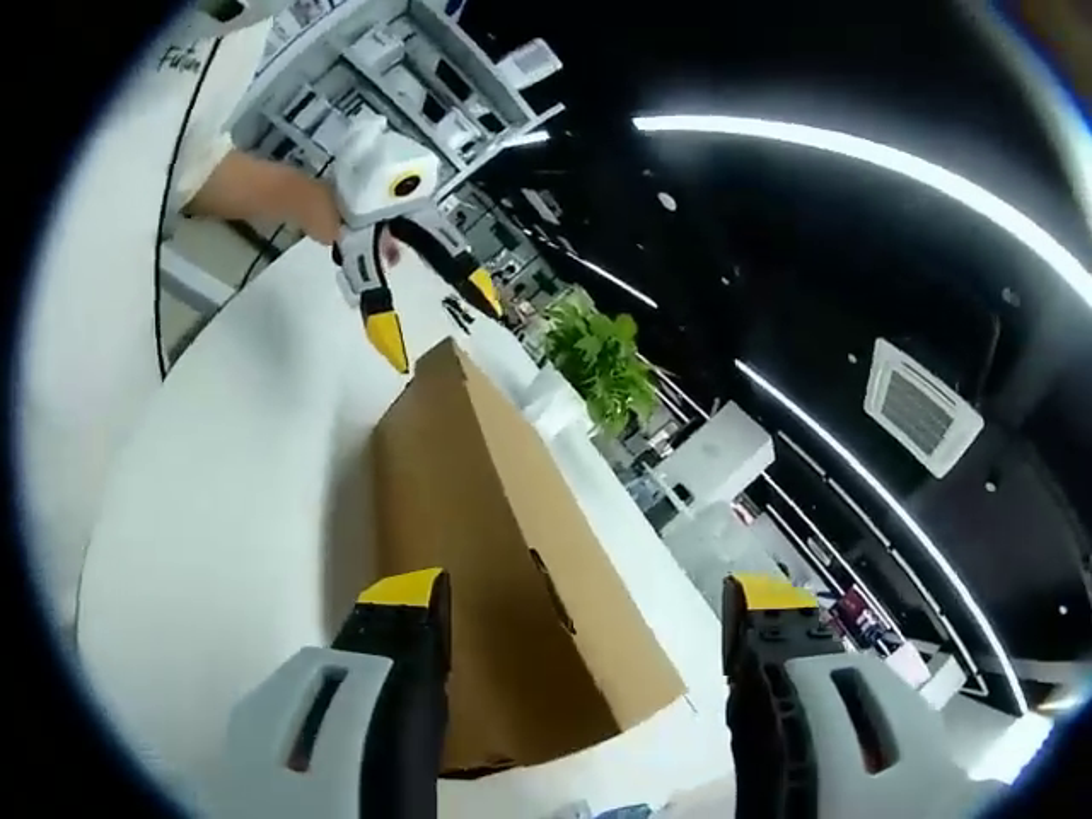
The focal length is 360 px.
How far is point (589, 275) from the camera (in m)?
5.306
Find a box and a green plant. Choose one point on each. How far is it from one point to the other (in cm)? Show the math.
Box: pixel (558, 666), depth ≈ 10.3 cm
Green plant: pixel (589, 345), depth ≈ 76.4 cm
Gap in the image plane ≈ 24.2 cm
Depth gap = 76.4 − 10.3 = 66.1 cm
Distance = √(gap in the image plane² + depth gap²) = √(24.2² + 66.1²) = 70.4 cm
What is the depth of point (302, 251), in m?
0.370
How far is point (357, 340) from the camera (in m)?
0.375
